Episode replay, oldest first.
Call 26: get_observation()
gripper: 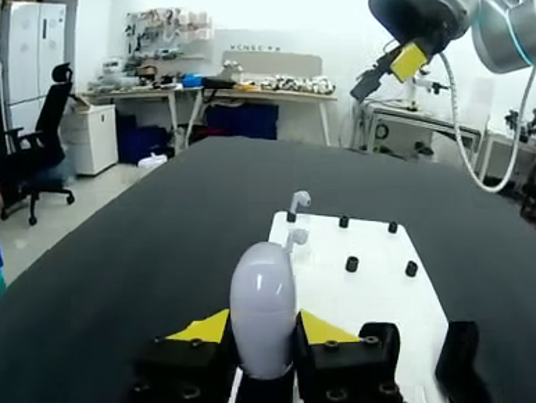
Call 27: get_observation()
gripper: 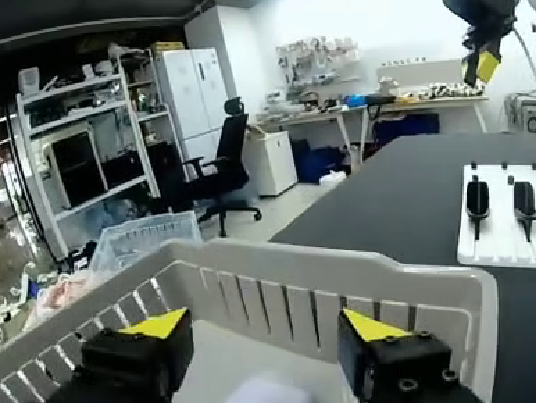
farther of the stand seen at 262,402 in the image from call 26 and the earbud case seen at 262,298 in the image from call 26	stand
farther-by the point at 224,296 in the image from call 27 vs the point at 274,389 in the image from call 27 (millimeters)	80
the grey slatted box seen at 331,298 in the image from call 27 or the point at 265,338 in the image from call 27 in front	grey slatted box seen at 331,298 in the image from call 27
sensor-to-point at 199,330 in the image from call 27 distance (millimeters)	243
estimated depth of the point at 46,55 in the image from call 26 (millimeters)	2197
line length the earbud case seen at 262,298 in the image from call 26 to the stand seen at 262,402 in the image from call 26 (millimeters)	68
